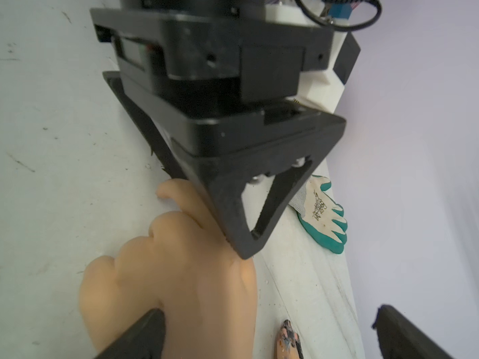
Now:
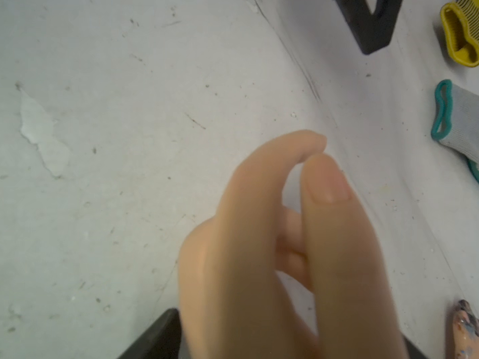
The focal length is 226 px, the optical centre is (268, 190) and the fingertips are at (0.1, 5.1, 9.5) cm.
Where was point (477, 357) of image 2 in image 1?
out of view
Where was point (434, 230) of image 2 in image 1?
[270, 265]
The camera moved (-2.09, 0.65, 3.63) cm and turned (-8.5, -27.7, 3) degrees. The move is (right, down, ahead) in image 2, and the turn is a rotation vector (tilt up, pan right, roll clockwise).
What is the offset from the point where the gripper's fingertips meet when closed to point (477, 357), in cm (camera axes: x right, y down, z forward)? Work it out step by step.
In image 1: out of view, so can't triangulate
Depth ≈ 16.7 cm
Right of the camera ≈ 15.5 cm
Down from the camera ≈ 11.6 cm
Offset = (right, down, depth) - fingertips = (15.5, 11.6, 16.7) - (0.1, 5.1, 9.5) = (15.4, 6.5, 7.2) cm
Between the fingers? no
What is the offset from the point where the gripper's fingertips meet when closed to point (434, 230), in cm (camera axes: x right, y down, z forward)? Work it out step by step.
In image 1: (270, 265)
Lens distortion: small
With the camera's turn undone = (270, 265) rotated by (8.5, 27.7, -3) degrees = (390, 233)
Parallax in x = 390 - 434 = -44 px
Pixels from centre = 390 - 268 = 122 px
Depth = (focal length * move right - pixels from centre * move ahead) / parallax = (226 * (-2.09) - 122 * 3.63) / (-44) = (-472.34 - 442.86) / (-44) = -915.2 / (-44) = 20.8 cm
Right of the camera ≈ 15.4 cm
Down from the camera ≈ 3.4 cm
Offset = (right, down, depth) - fingertips = (15.4, 3.4, 20.8) - (0.1, 5.1, 9.5) = (15.3, -1.7, 11.3) cm
Between the fingers? no
